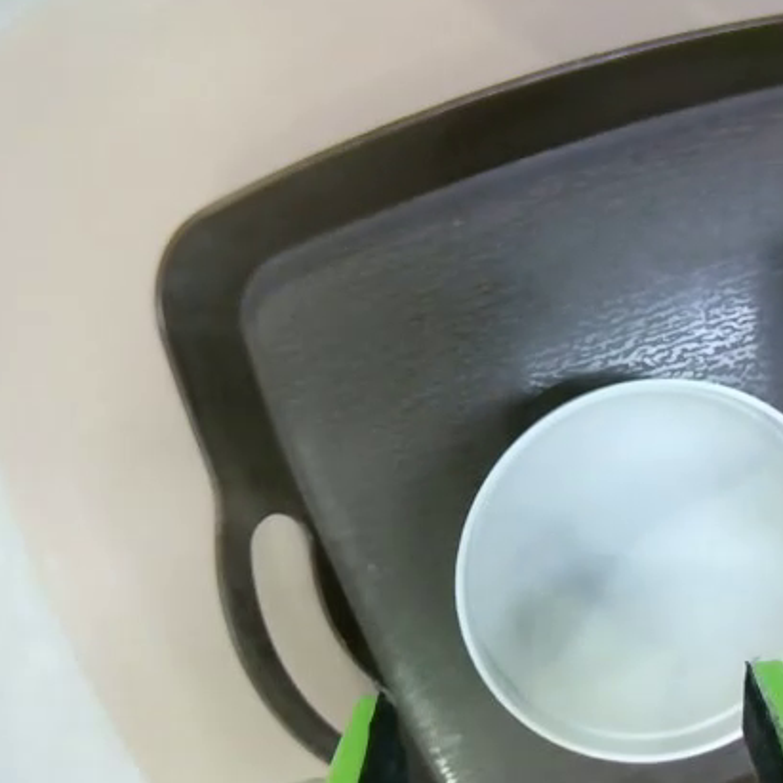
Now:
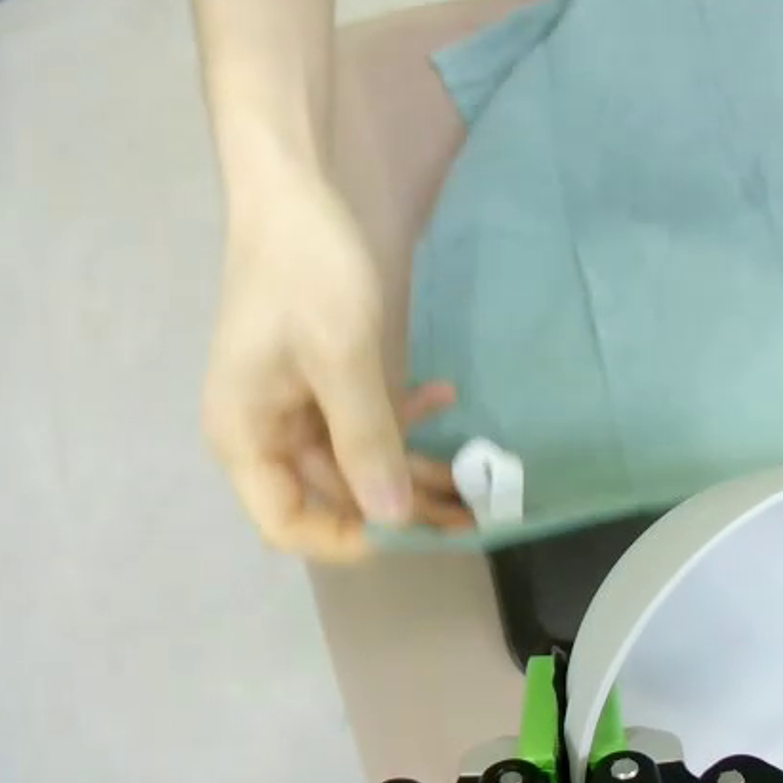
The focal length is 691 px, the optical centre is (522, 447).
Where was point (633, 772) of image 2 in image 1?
on the gripper
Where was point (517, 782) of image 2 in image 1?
on the gripper
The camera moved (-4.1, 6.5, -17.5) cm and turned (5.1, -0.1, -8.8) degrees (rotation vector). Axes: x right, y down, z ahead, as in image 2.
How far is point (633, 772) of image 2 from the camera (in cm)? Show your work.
In image 1: it moves with the camera, so can't triangulate
Depth by eye ~ 9.6 cm
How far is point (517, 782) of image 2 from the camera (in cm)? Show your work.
In image 1: it moves with the camera, so can't triangulate
Depth by eye ~ 9.6 cm
